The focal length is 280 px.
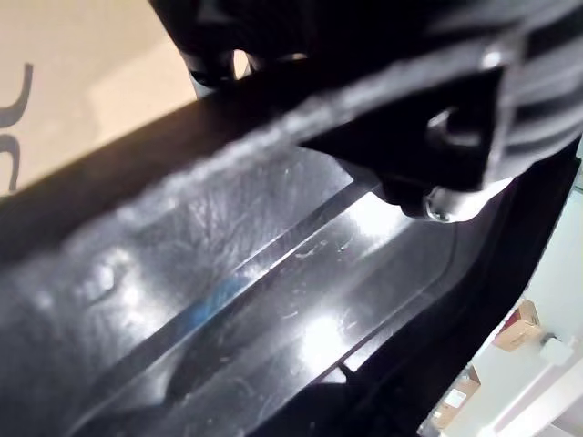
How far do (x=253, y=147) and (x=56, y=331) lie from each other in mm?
60

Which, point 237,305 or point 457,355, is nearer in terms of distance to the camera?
point 237,305

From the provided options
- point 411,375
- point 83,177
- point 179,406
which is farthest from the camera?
point 411,375

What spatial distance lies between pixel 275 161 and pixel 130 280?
4.7 cm

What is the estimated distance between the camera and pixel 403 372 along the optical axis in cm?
13.9

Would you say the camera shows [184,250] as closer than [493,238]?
Yes

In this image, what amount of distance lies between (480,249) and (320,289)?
0.335 feet

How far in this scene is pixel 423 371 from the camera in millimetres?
141

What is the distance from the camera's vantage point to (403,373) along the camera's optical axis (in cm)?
13.9

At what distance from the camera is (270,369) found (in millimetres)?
98

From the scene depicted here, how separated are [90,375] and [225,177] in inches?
2.29

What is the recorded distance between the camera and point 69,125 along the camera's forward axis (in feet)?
0.81

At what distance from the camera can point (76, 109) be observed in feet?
0.81

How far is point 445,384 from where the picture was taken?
0.451ft

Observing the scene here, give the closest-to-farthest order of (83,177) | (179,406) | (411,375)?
(83,177) → (179,406) → (411,375)

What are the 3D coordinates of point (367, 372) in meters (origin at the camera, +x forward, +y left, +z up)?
(0.128, -0.031, -0.062)

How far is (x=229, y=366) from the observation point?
8.9cm

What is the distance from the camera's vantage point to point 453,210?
0.241ft

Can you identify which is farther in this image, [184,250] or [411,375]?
[411,375]

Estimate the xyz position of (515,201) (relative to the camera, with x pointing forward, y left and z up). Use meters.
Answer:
(0.156, -0.119, 0.019)

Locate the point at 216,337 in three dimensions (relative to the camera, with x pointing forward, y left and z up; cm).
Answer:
(8.4, 2.4, -3.0)

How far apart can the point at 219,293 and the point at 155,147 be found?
0.137 feet
